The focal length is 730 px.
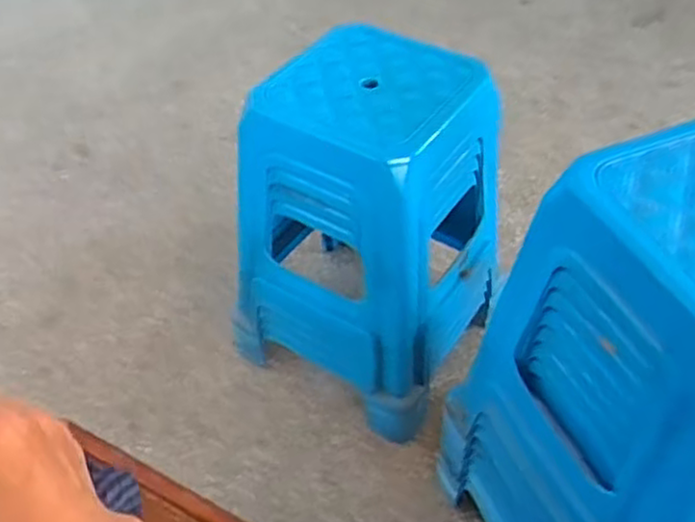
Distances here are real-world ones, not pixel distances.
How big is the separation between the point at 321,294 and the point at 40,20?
179.7cm

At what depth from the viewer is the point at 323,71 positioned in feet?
3.497

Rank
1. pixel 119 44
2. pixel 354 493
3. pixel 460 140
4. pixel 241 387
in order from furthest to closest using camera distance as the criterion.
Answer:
pixel 119 44 > pixel 241 387 > pixel 354 493 > pixel 460 140

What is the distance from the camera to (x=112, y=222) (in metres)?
1.670

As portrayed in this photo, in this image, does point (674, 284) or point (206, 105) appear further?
point (206, 105)

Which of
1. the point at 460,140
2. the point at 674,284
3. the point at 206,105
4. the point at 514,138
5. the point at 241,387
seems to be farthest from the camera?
the point at 206,105

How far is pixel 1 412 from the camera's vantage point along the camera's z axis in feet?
1.225

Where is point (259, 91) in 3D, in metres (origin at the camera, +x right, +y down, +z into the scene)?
(-0.125, -0.240, 1.040)

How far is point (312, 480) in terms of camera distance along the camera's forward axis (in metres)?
1.204

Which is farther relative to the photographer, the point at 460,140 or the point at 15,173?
the point at 15,173

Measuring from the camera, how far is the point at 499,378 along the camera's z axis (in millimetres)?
884

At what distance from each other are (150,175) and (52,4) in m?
1.057

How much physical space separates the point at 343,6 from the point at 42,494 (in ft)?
6.733

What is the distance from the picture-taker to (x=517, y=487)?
0.888 meters

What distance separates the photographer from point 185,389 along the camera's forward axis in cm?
132.8

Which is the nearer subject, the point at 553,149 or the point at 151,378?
the point at 151,378

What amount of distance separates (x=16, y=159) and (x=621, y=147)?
1.585 m

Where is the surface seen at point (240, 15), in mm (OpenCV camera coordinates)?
(-332, -757, 2258)

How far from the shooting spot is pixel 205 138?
181.2 cm

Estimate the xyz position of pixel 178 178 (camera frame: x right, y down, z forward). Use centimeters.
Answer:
(-40.1, -19.5, 173.5)

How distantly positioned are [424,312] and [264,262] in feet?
0.873

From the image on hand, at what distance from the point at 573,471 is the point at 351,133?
1.641 ft

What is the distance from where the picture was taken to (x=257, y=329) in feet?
4.191
